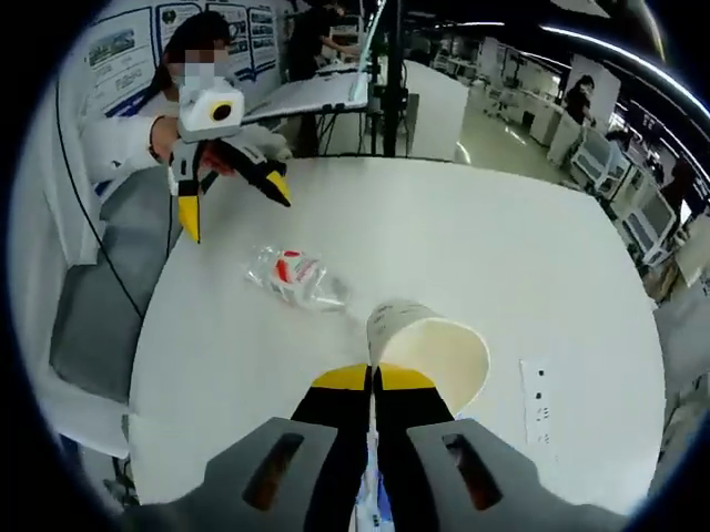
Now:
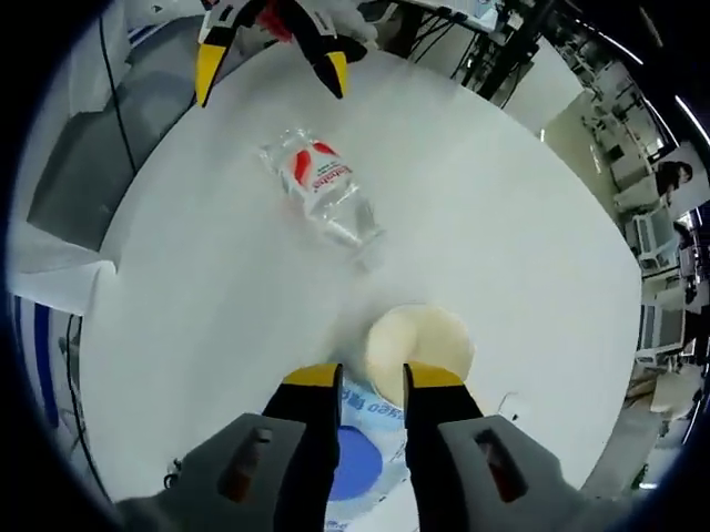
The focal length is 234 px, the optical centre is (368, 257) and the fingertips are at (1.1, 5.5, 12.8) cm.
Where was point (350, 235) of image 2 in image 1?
[334, 302]
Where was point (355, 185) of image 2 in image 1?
[323, 270]
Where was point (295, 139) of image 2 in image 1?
[269, 255]
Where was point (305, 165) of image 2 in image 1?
[285, 269]
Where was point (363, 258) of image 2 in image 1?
[350, 314]
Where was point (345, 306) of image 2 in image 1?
[349, 353]
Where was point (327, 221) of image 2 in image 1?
[316, 299]
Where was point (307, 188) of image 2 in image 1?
[293, 283]
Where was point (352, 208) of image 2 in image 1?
[328, 284]
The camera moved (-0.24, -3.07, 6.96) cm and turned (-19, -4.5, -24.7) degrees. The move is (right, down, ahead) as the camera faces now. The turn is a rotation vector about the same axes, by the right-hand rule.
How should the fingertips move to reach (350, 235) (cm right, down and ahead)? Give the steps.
Match in image 1: (334, 302)
Lens distortion: small
With the camera's turn undone = (334, 302) rotated by (19, 4.5, 24.7) degrees = (353, 212)
Disparity in y = 212 - 235 = -23 px
Pixels from centre = 212 - 257 = -45 px
Depth = (focal length · move down - pixels from centre · move ahead) / disparity = (234 · (-3.07) - (-45) · 6.96) / (-23) = (-718.38 - (-313.2)) / (-23) = -405.18 / (-23) = 17.6 cm
Right of the camera = (x - centre x) · depth / focal length = (350 - 368) · 17.6 / 234 = -1.4 cm
Down from the camera = (y - centre y) · depth / focal length = (235 - 257) · 17.6 / 234 = -1.7 cm
Offset = (right, down, depth) - fingertips = (-1.4, -1.7, 17.6) - (1.1, 5.5, 12.8) = (-2.5, -7.2, 4.8) cm
Between the fingers? no
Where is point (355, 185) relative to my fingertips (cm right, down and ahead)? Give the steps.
Match in image 1: (323, 270)
Lens distortion: too large to triangulate
Estimated depth ≈ 17.9 cm
Right of the camera ≈ -1.0 cm
Down from the camera ≈ -5.7 cm
Offset = (right, down, depth) - fingertips = (-1.0, -5.7, 17.9) - (1.1, 5.5, 12.8) = (-2.1, -11.2, 5.1) cm
Between the fingers? no
